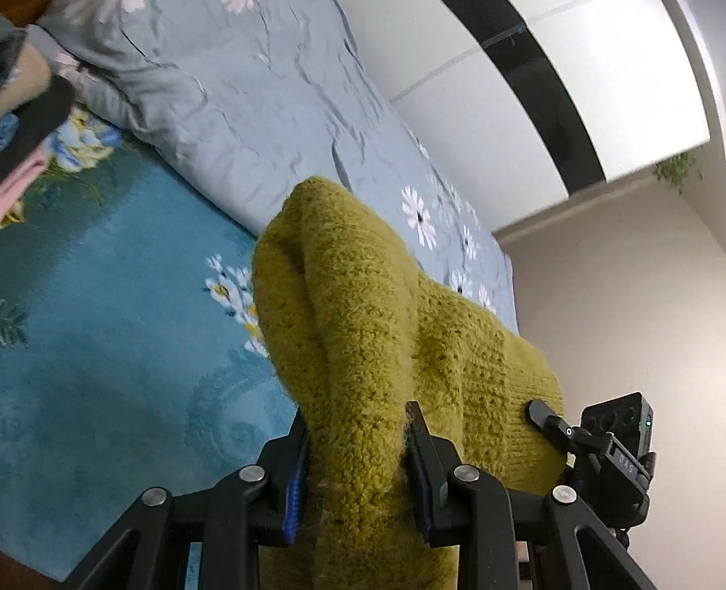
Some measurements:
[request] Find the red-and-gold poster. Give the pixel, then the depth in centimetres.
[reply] I can't find the red-and-gold poster in this picture.
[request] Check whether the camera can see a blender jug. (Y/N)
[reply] N.
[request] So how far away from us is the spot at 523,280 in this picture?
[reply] 309.9 cm.
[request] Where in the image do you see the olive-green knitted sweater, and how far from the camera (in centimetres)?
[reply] 365,333, 10.3 cm
